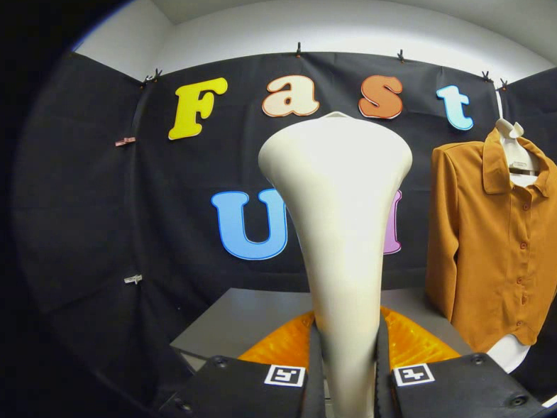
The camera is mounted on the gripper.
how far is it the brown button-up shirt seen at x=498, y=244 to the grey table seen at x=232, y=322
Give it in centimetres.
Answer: 59.7 centimetres.
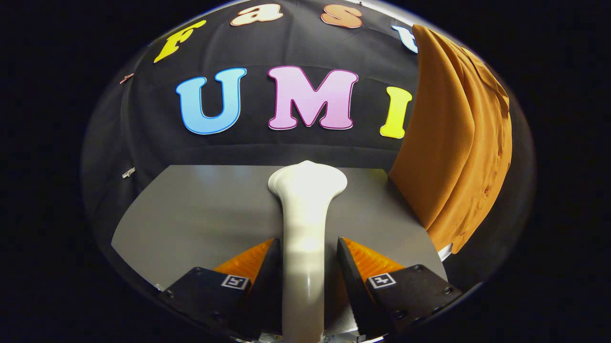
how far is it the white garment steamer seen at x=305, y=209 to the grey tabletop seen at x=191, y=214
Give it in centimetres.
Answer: 17.5 centimetres.
